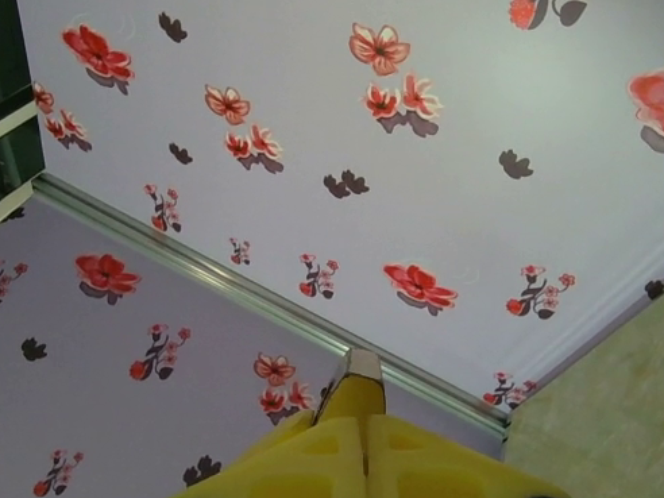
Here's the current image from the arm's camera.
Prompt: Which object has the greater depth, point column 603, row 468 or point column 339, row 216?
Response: Point column 339, row 216.

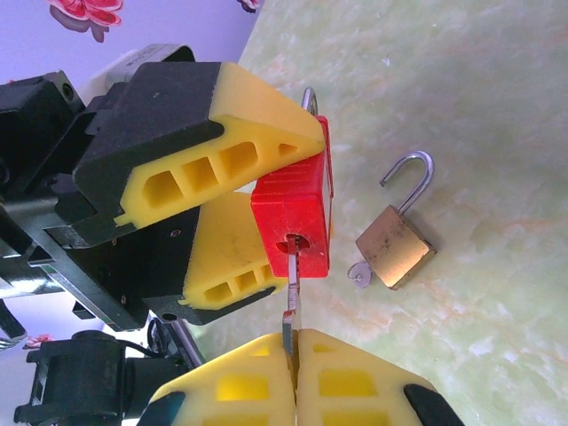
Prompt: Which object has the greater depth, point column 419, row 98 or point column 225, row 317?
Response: Point column 225, row 317.

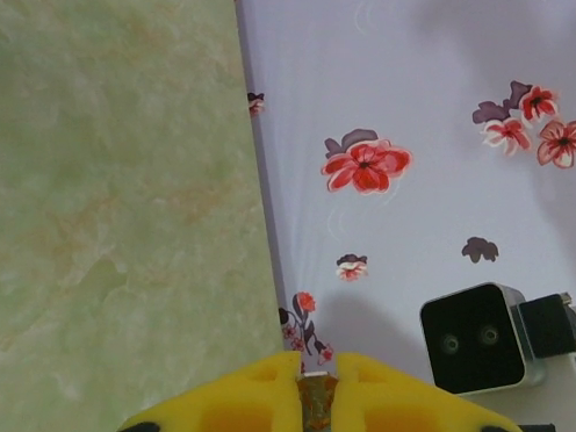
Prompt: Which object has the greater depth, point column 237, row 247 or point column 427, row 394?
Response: Point column 237, row 247.

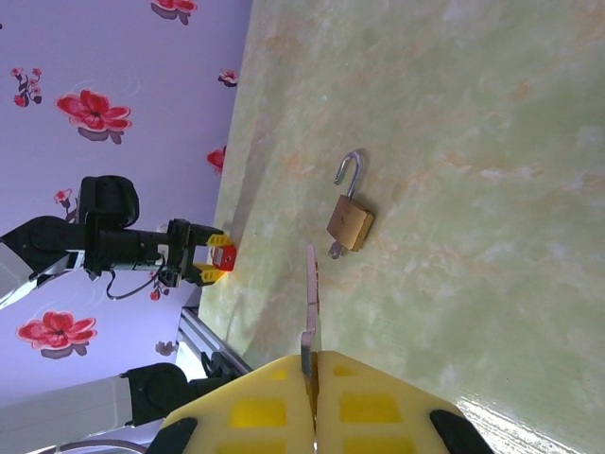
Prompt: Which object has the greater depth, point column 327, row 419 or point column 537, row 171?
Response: Point column 537, row 171.

